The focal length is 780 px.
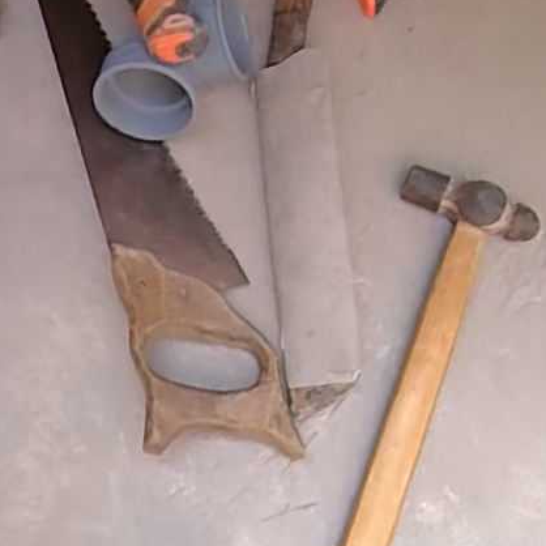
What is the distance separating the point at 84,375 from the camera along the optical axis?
504 millimetres

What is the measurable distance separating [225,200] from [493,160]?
0.610 ft

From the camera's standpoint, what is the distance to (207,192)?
532mm

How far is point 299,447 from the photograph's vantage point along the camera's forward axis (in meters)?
0.470

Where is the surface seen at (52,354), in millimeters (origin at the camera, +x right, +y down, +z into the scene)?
(-142, 52, 509)

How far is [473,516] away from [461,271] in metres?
0.148

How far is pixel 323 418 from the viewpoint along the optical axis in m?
0.492

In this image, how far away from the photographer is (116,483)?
19.08 inches

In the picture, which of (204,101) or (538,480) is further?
(204,101)

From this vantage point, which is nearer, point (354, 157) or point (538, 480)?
point (538, 480)

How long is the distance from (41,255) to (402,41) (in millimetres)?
294

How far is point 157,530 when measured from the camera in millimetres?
479

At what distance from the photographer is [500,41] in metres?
0.554

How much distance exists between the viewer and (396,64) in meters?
0.549

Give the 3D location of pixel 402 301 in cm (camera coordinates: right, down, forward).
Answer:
(8.4, 1.8, 50.6)

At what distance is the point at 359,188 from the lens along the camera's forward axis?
53.0 cm

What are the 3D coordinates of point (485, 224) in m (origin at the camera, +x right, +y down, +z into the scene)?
(0.135, -0.031, 0.495)

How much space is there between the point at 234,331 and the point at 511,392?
17.6cm

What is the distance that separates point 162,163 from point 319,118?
0.363 feet

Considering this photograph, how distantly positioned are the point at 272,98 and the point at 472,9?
0.547 feet

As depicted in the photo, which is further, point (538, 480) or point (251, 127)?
point (251, 127)
